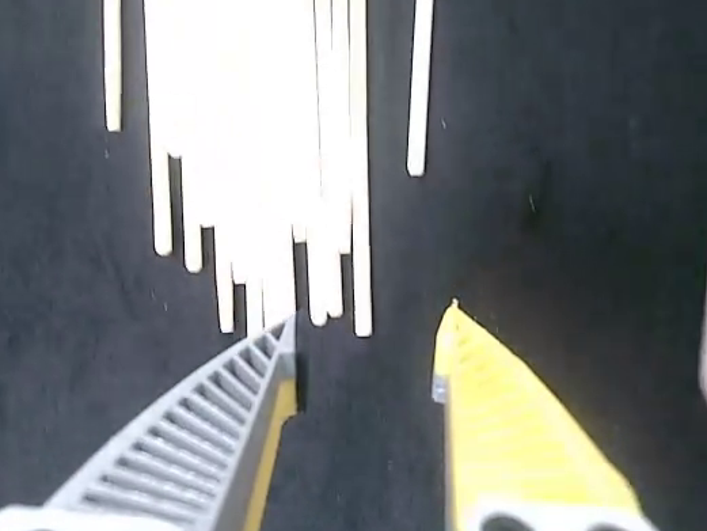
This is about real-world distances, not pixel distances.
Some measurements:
the spot at pixel [121, 165] ↔ the spot at pixel [600, 12] distance ... 0.177 m
estimated depth of the spot at pixel [600, 12] ... 0.207 m
the spot at pixel [254, 270] distance from lens ... 0.220 m
the spot at pixel [597, 155] camera range ... 0.207 m
the spot at pixel [310, 205] z distance from camera ... 0.217 m
the spot at pixel [552, 198] depth from viewpoint ... 0.209 m
depth to the spot at pixel [311, 135] ... 0.217 m
